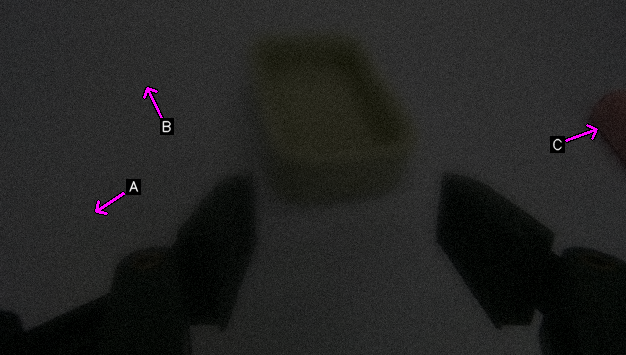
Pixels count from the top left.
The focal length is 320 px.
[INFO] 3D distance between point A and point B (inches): 4
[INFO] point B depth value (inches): 9
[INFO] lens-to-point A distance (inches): 6
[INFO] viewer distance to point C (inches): 10
